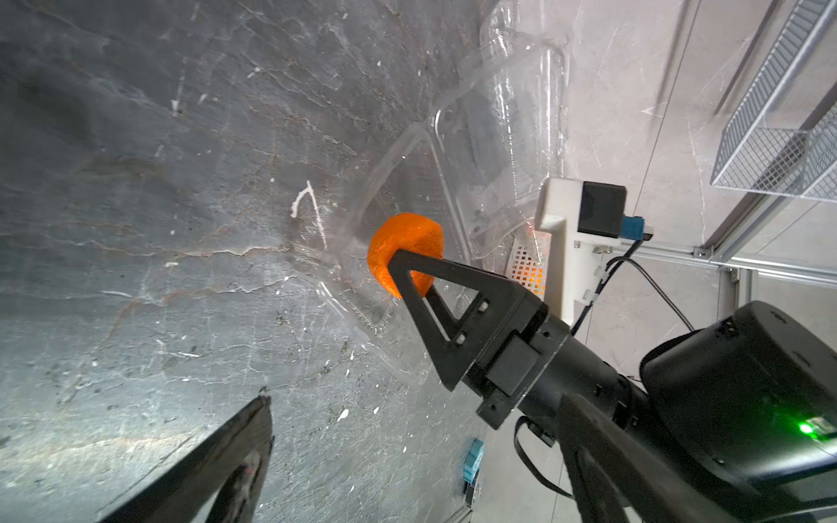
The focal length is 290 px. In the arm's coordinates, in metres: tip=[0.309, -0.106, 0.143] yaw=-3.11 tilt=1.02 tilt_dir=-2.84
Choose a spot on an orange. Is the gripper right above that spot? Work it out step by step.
Orange: pixel (407, 235)
Spot straight below the gripper: (220, 316)
Offset right in the picture ≈ 0.087 m
Offset up in the picture ≈ 0.035 m
Picture right, in the arm's axes = (cos(yaw), sin(yaw)) = (cos(-3.11), sin(-3.11)) = (-1.000, -0.032)
Picture up, in the arm's axes = (-sin(yaw), cos(yaw)) = (0.032, -1.000)
Move = offset right × picture right + offset up × picture up = 0.087 × (-1.000, -0.032) + 0.035 × (0.032, -1.000) = (-0.086, -0.038) m
New position = tip + move = (0.309, -0.106) + (-0.086, -0.038) = (0.223, -0.144) m
Length of the move = √((-0.086)² + (-0.038)²) = 0.094 m
Lined up (within 0.02 m)? 0.094 ≥ 0.02, so no
